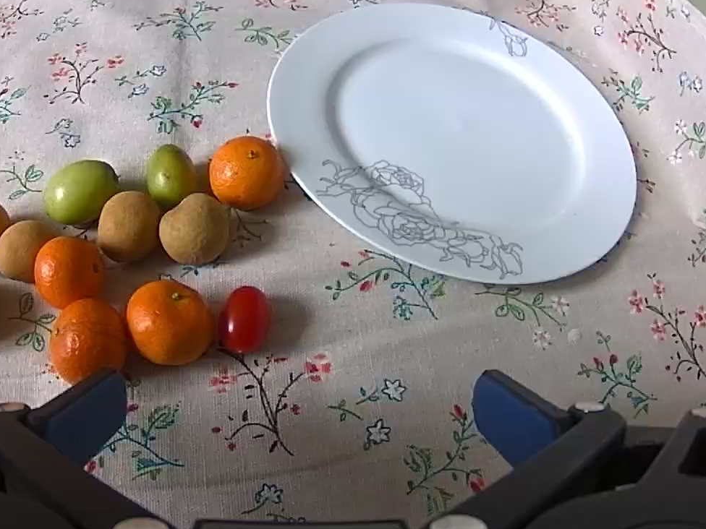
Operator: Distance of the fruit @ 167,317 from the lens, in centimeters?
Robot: ~18.5 centimeters
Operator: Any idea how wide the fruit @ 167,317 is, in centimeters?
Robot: ~2.9 centimeters
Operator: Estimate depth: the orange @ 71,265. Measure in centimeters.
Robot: ~19.2 centimeters
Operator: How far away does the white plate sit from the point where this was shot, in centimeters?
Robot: ~27.4 centimeters
